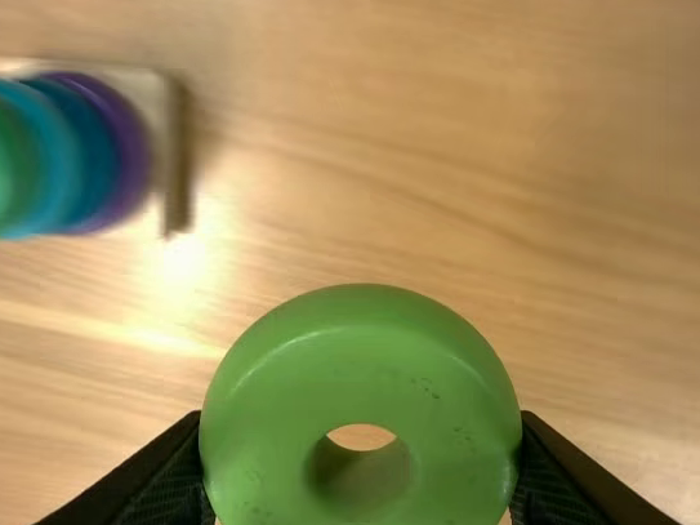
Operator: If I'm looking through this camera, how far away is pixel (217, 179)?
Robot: 26.6 centimeters
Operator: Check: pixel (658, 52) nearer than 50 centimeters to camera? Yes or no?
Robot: yes
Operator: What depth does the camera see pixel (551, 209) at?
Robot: 25.2 centimeters
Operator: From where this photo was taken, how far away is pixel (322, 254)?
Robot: 27.1 centimeters
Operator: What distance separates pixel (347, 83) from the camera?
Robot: 24.6 centimeters
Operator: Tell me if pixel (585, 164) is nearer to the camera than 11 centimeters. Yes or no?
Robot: no
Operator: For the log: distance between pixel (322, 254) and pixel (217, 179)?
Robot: 6.8 centimeters
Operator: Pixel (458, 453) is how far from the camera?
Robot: 7.7 centimeters
